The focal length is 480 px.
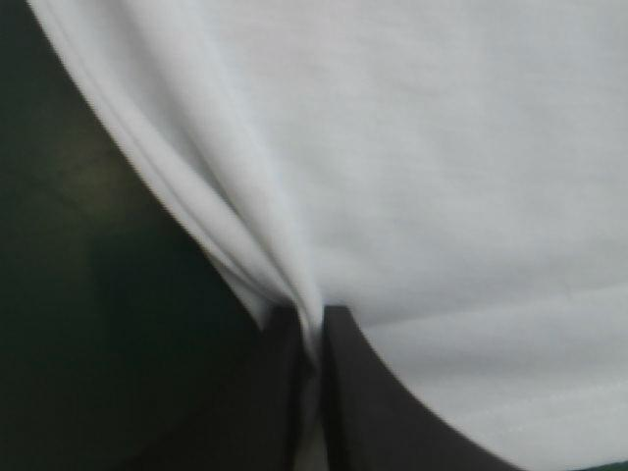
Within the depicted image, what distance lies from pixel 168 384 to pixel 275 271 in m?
0.041

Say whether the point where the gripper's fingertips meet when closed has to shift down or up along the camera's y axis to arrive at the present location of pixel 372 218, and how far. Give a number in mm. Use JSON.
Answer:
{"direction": "up", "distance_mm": 30}

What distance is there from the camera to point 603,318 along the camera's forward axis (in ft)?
0.375

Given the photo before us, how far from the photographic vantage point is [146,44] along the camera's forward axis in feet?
0.301

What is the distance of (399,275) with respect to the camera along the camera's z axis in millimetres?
106

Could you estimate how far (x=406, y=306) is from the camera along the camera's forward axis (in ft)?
0.361

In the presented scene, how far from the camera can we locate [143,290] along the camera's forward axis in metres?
0.108

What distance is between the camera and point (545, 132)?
4.03 inches

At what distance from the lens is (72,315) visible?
11.0 centimetres

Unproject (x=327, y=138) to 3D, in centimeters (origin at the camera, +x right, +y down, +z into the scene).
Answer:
(0.4, -1.5, 10.0)

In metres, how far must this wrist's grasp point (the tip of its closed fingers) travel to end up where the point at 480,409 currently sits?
0.044

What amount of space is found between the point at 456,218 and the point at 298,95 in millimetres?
42

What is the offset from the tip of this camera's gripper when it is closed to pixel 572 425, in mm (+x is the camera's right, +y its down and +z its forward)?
(64, 22, 2)

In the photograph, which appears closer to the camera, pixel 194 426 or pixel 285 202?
pixel 194 426

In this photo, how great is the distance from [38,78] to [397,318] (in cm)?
8.9

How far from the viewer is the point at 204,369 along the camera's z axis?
0.379 feet

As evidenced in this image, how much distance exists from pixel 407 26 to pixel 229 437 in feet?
0.255

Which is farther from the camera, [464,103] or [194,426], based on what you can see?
[464,103]

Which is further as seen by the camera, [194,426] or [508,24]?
[508,24]

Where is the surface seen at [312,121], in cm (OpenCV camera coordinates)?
(0.0, -1.8, 9.9)

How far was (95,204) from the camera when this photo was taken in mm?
101

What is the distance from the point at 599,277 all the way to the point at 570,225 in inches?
0.62

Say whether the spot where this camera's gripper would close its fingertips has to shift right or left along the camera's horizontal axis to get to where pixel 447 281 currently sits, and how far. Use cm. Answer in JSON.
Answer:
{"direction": "right", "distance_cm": 2.9}

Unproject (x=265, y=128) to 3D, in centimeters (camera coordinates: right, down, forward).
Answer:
(-0.9, -1.7, 9.9)
